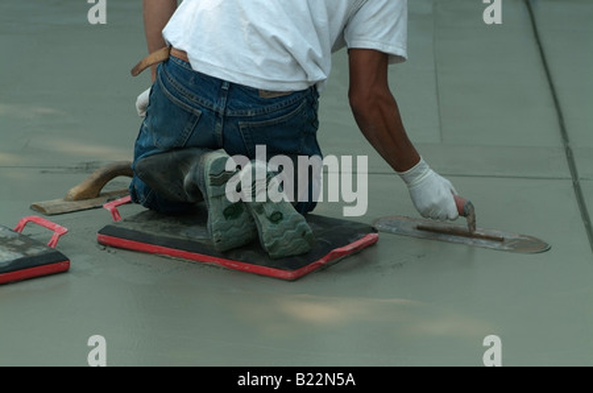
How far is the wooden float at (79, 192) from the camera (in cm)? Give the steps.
Opposite edges: (30, 208), (130, 164)
True span: about 39.9 cm
Apparent span = sqrt((130 - 30)^2 + (208 - 164)^2) = 109 px
Focal length: about 1990 px
Depth = focal length * true span / apparent span = 1990 * 39.9 / 109 = 728.4 cm
